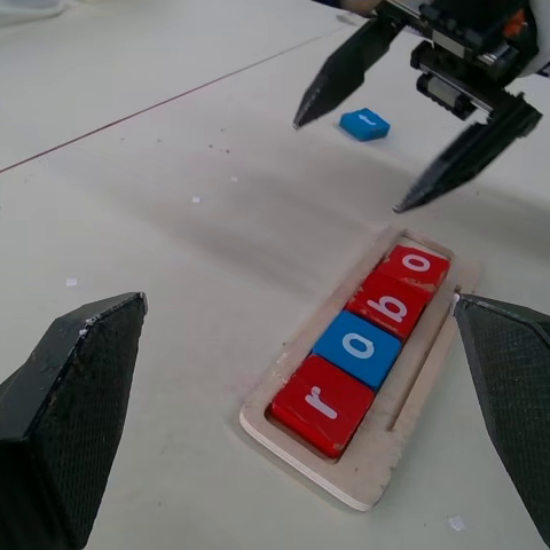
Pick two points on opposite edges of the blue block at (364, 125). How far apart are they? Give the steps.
True size ≈ 3.8 cm
Endpoints: (342, 114), (385, 136)
Size in pixels = √((385 - 342)² + (136 - 114)²) = 48 px
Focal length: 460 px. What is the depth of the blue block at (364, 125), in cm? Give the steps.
Distance from the camera = focal length · true size / size in pixels = 460 · 3.8 / 48 = 36.4 cm
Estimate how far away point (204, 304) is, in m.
0.208
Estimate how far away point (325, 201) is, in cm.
28.3
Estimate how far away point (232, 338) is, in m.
0.197
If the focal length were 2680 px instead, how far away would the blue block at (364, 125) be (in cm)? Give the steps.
Distance from the camera = focal length · true size / size in pixels = 2680 · 3.8 / 48 = 212.2 cm
